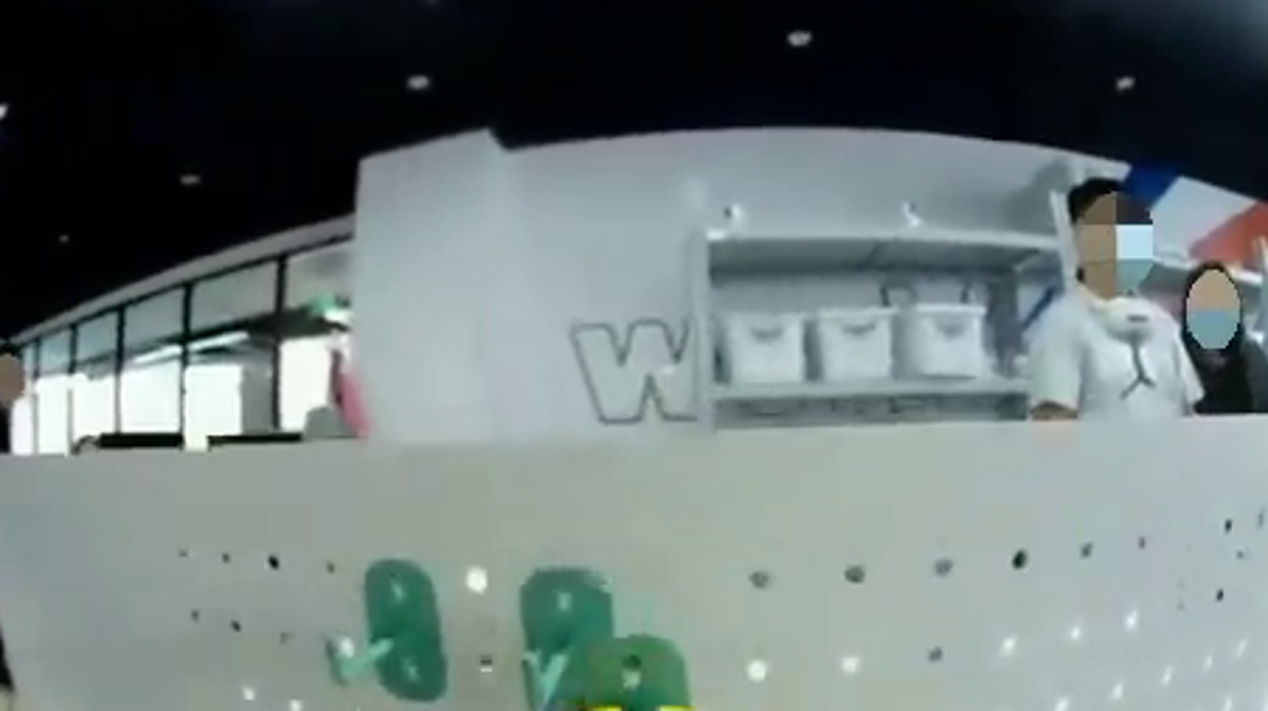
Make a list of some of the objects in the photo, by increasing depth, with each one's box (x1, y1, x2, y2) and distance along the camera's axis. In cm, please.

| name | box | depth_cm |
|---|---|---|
| white storage bin | [900, 304, 992, 379] | 187.1 |
| white storage bin | [813, 306, 897, 385] | 196.3 |
| white storage bin | [720, 315, 807, 385] | 198.8 |
| white shelf | [706, 225, 1060, 275] | 202.7 |

